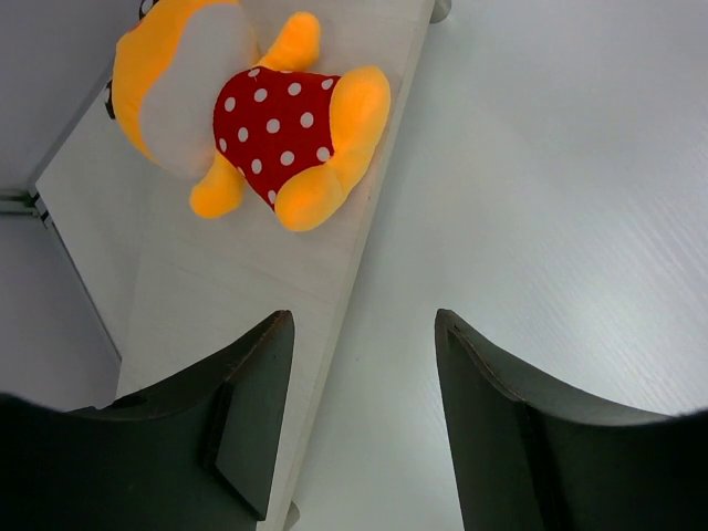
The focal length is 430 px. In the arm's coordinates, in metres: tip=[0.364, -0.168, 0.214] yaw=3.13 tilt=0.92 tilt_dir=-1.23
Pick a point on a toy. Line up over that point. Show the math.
Toy: at (225, 121)
Going straight down, the gripper lands at: (473, 283)
Error right in the picture ~ -0.114 m
Error up in the picture ~ 0.100 m
Picture right, in the arm's axes = (cos(yaw), sin(yaw)) = (cos(3.13), sin(3.13)) = (-1.000, 0.012)
Picture up, in the arm's axes = (-sin(yaw), cos(yaw)) = (-0.012, -1.000)
Move = error right * picture right + error up * picture up = -0.114 * (-1.000, 0.012) + 0.100 * (-0.012, -1.000) = (0.113, -0.101) m
New position = tip + move = (0.364, -0.168) + (0.113, -0.101) = (0.477, -0.269) m
Distance to move = sqrt(0.113**2 + (-0.101)**2) = 0.152 m
Lined up before the move (within 0.02 m)? 0.152 >= 0.02, so no
